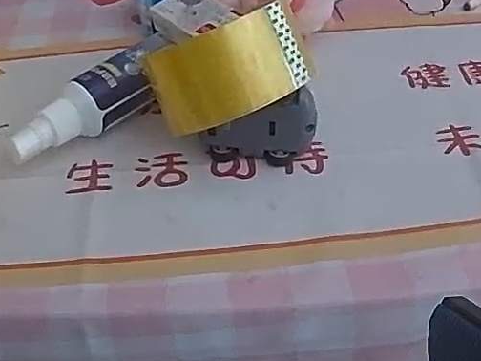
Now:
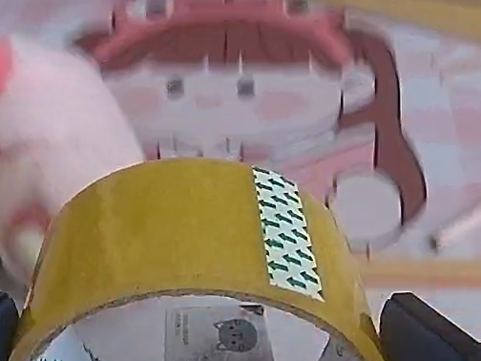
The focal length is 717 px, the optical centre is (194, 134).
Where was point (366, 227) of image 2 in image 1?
[426, 5]
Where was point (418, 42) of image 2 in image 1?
out of view
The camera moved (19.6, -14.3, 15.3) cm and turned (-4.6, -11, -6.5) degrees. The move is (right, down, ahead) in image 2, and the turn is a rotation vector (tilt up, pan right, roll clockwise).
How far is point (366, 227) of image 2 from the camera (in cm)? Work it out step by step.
In image 1: (426, 5)
Lens distortion: too large to triangulate
Depth by eye ≈ 28.4 cm
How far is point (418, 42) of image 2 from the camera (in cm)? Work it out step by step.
In image 1: out of view, so can't triangulate
Depth by eye ≈ 37.8 cm
